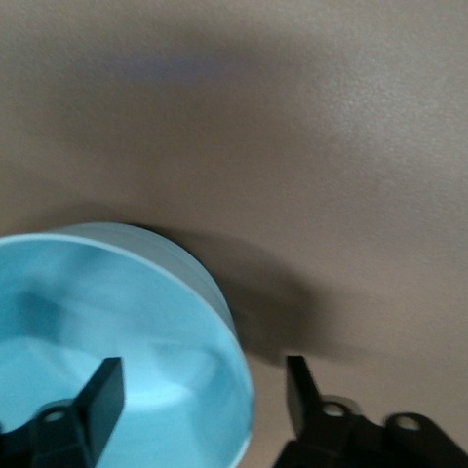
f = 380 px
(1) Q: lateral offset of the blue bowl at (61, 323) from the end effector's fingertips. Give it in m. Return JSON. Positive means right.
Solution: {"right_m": -0.065}
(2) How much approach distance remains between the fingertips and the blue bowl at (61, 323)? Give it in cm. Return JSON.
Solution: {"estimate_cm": 0.9}
